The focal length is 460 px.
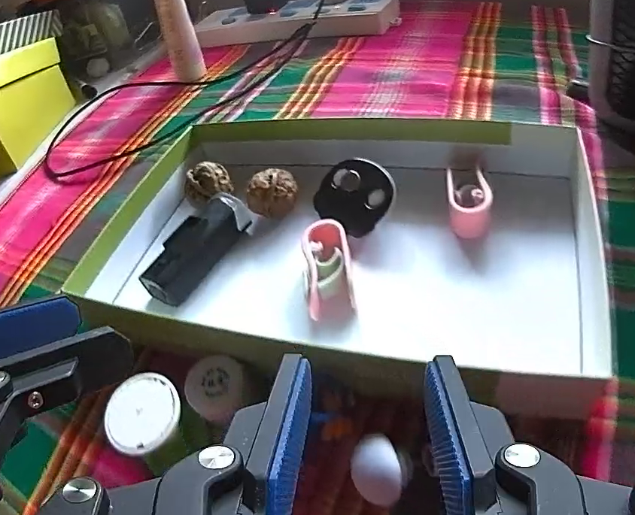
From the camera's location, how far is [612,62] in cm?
22.1

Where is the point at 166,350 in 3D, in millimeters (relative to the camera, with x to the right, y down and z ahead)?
(-71, 43, 207)

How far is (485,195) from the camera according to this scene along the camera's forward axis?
0.213 m

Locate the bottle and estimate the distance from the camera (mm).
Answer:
(143, 414), 158 mm

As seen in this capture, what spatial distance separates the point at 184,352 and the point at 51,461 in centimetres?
9.4

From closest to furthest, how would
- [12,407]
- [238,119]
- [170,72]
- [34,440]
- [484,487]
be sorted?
[484,487]
[12,407]
[34,440]
[238,119]
[170,72]

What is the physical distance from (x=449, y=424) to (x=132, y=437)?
0.120 m

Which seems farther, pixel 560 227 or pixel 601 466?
pixel 560 227

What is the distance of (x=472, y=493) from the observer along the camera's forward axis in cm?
7.0

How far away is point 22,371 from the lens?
0.113 m

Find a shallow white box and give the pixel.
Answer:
(593,275)

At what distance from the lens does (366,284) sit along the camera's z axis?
21.5cm

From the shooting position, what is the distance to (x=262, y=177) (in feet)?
0.824

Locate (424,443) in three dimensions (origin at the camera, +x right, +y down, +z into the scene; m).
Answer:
(0.039, 0.069, 0.159)

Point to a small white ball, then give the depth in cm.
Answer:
(378, 471), 13.6 cm

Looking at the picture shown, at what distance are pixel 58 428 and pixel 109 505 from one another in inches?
6.38

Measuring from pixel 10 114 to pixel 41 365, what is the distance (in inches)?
16.86

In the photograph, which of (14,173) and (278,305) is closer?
(278,305)

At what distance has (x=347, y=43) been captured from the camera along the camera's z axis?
1.398ft

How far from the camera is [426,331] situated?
0.623 feet
